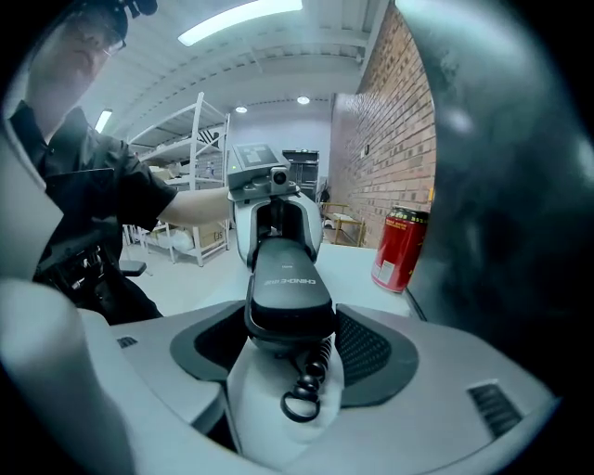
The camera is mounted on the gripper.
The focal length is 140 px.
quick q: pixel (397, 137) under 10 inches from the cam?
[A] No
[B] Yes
A
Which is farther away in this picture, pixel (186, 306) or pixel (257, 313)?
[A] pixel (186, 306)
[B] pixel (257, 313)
A
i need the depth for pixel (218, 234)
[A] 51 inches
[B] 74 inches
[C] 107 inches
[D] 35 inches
B
